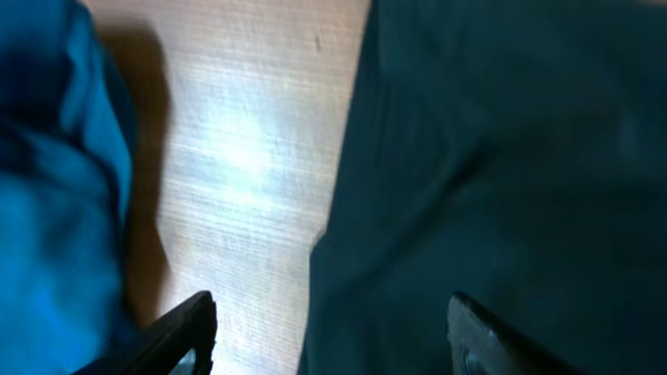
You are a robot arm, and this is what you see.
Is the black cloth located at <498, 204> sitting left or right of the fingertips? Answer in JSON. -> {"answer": "right"}
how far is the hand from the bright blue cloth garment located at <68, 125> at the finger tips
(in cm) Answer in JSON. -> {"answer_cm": 16.3}
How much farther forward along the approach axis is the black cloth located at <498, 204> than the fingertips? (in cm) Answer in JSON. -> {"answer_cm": 7.0}
